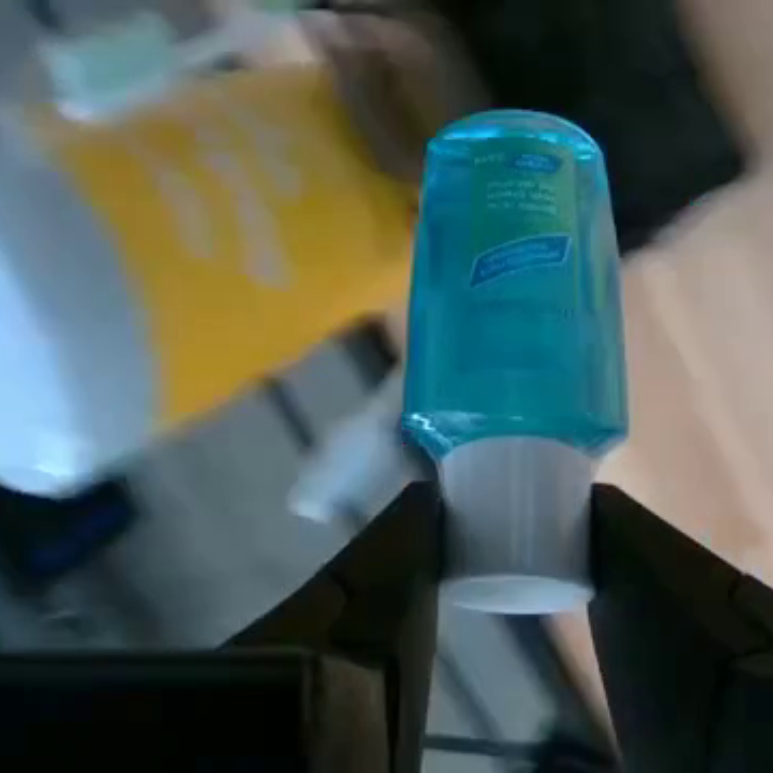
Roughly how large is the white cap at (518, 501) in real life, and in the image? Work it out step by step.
Actual span ≈ 2.5 cm
Opposite edges: (518, 436), (518, 613)
Span in pixels = 613 - 436 = 177 px
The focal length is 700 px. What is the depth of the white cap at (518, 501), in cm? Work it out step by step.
Depth = focal length · actual span / span in pixels = 700 · 2.5 / 177 = 9.9 cm
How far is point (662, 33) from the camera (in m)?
0.243
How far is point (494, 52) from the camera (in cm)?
27.2
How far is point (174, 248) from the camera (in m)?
0.186
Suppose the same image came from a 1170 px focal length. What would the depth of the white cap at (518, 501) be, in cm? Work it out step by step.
Depth = focal length · actual span / span in pixels = 1170 · 2.5 / 177 = 16.5 cm
